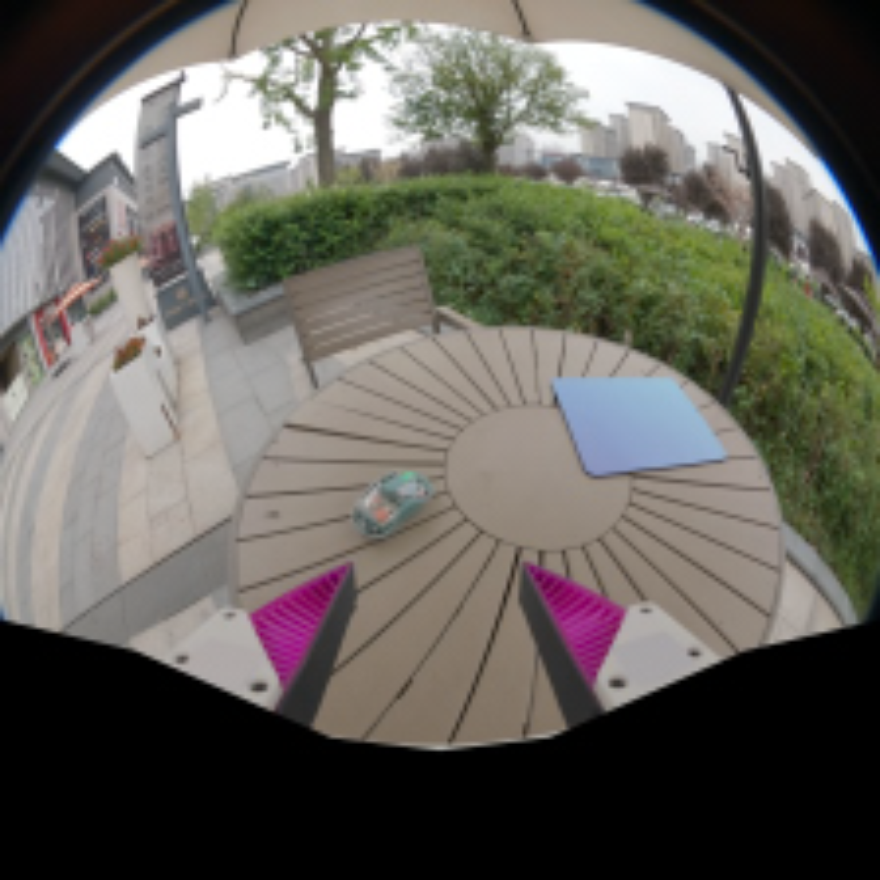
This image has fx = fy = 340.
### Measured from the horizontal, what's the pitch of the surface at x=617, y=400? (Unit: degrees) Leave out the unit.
1

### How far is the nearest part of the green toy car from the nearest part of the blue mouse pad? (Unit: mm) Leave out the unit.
200

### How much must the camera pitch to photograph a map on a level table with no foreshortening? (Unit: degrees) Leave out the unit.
48

